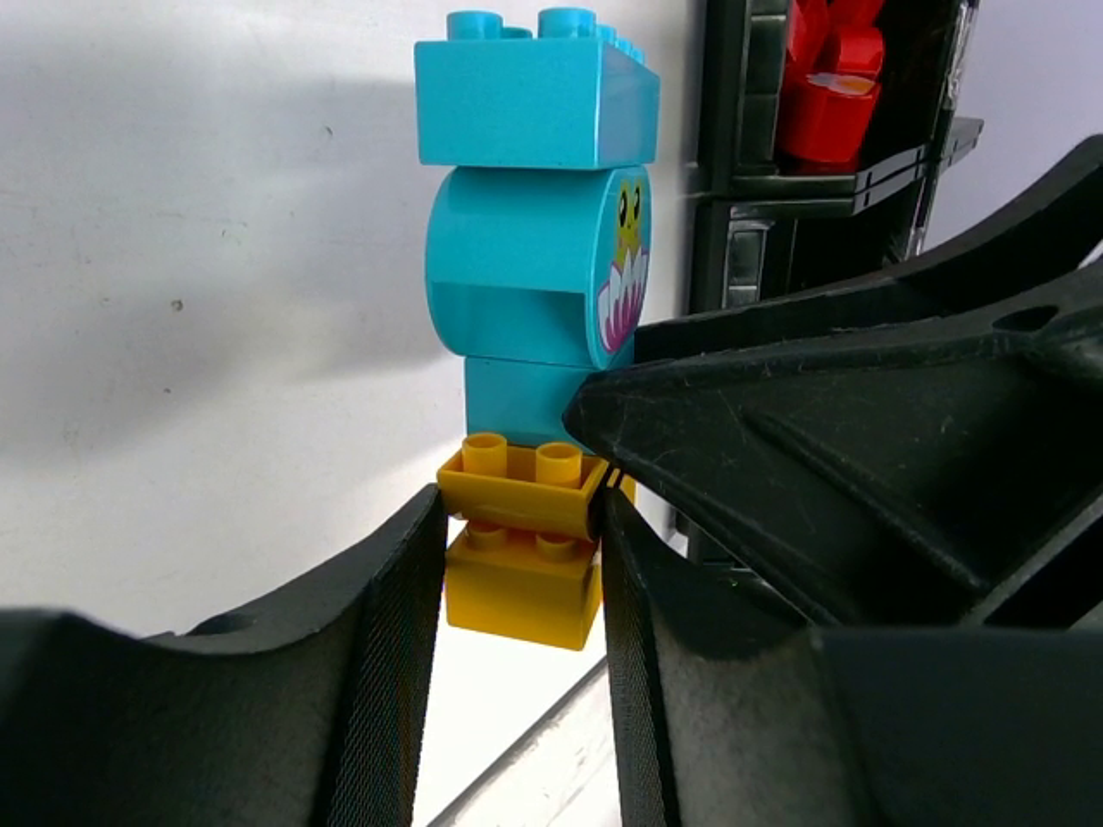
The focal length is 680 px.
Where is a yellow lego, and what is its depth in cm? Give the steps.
Location: (514, 584)
Edges: (512, 636), (532, 533)
Size in the image = √((532 - 512)² + (636 - 533)²) = 105 px
Actual size ≈ 2.3 cm
Depth = focal length · actual size / size in the image = 680 · 2.3 / 105 = 14.9 cm
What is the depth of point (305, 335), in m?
0.199
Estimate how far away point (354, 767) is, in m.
0.076
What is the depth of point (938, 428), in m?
0.111
